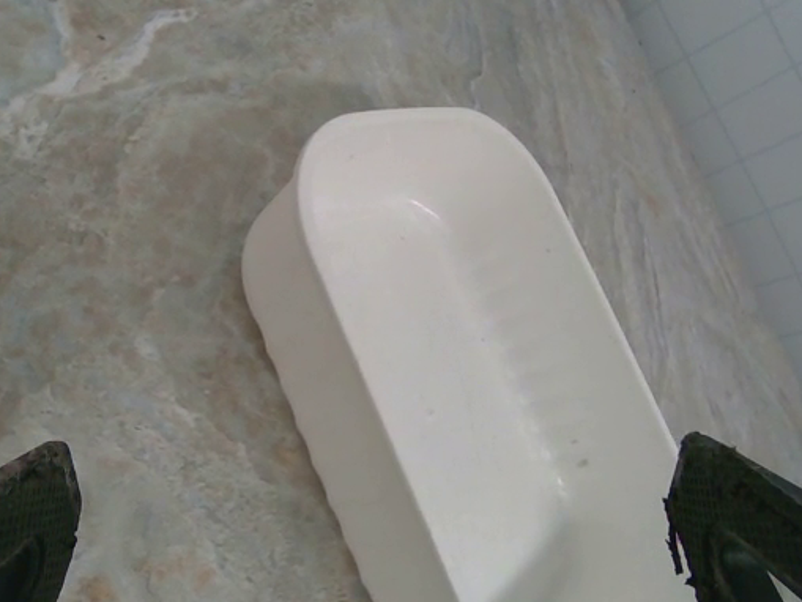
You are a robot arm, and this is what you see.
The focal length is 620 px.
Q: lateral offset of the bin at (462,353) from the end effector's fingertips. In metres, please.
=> right by 0.048 metres
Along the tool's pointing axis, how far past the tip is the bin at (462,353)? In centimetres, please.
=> 19.0 centimetres
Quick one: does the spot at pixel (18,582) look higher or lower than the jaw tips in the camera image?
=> lower
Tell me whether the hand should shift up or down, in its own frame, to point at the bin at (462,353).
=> down
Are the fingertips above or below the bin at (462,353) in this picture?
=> below
